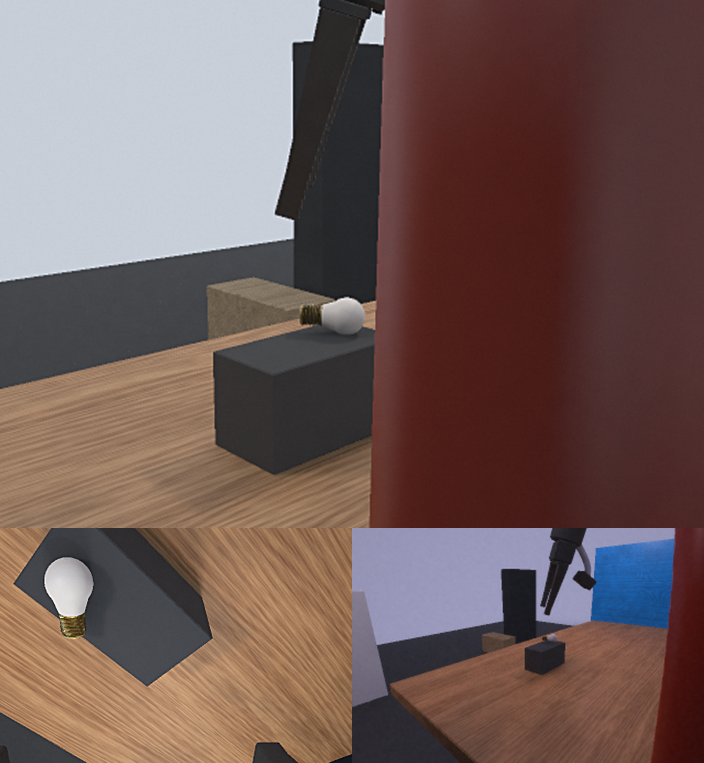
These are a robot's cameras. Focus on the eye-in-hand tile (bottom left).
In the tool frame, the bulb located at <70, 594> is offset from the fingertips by 29mm left, 45mm up and 62mm forward.
